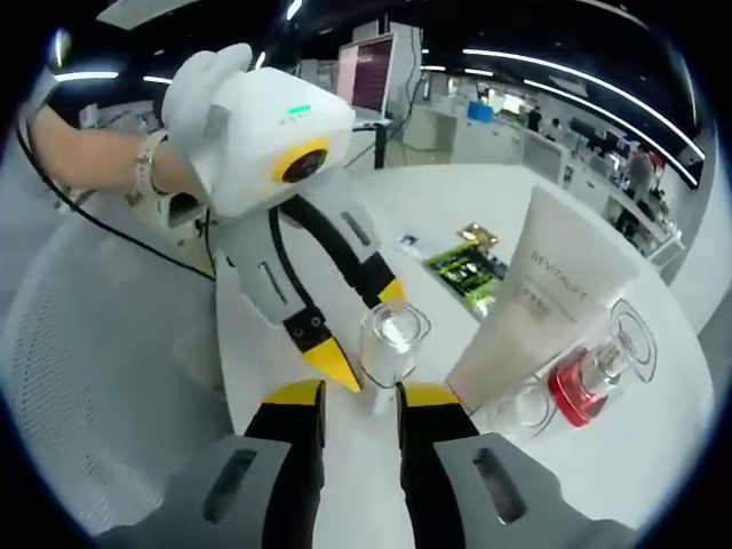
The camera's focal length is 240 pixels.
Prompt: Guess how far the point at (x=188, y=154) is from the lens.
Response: Roughly 7.4 cm from the viewpoint.

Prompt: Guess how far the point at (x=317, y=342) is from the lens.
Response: Roughly 13.6 cm from the viewpoint.

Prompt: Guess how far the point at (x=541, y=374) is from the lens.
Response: Roughly 9.2 cm from the viewpoint.

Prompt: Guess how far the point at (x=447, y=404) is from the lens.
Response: Roughly 8.0 cm from the viewpoint.

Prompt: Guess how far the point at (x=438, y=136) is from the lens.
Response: Roughly 305.0 cm from the viewpoint.

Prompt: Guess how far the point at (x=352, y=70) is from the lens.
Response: Roughly 53.3 cm from the viewpoint.

